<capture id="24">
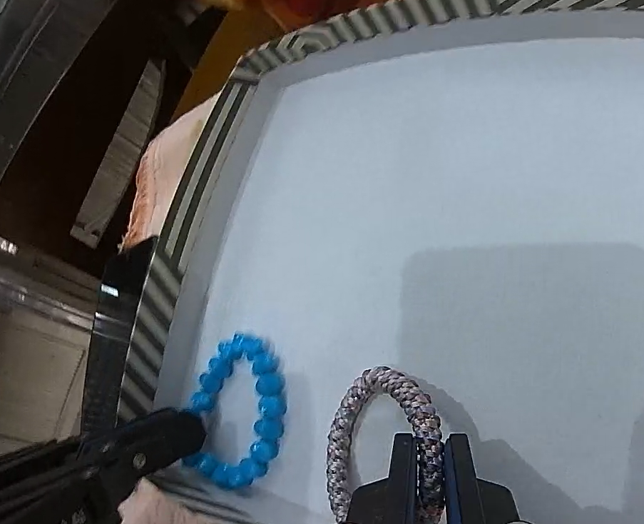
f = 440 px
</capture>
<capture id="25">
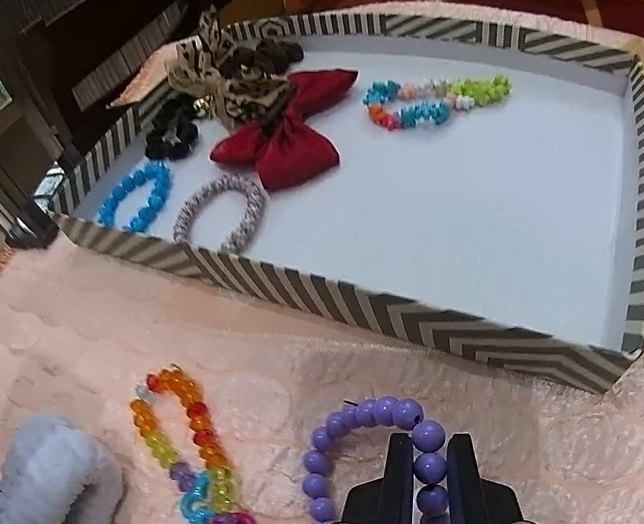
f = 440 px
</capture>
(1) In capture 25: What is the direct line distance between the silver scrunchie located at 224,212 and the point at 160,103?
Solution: 14.0 cm
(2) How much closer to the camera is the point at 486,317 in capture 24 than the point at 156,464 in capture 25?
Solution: 3.2 cm
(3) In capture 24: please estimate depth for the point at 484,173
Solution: 15.9 cm
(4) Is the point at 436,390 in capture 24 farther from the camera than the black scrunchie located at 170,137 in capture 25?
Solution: No
